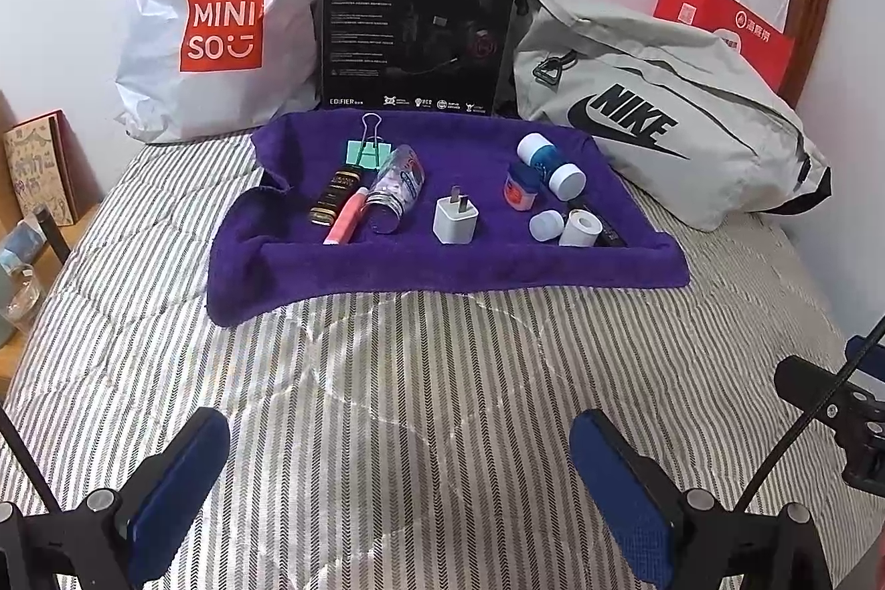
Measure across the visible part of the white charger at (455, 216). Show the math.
True size ~ 3.3 cm
Opposite edges: (434, 213), (477, 219)
Size in pixels = sqrt((477 - 434)**2 + (219 - 213)**2) = 43 px
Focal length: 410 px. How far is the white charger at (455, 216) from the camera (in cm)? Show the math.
Distance = focal length * true size / size in pixels = 410 * 3.3 / 43 = 31.5 cm
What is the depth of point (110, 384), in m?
0.221
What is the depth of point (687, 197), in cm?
36.0
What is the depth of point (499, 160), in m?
0.408
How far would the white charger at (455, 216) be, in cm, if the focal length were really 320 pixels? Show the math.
Distance = focal length * true size / size in pixels = 320 * 3.3 / 43 = 24.6 cm
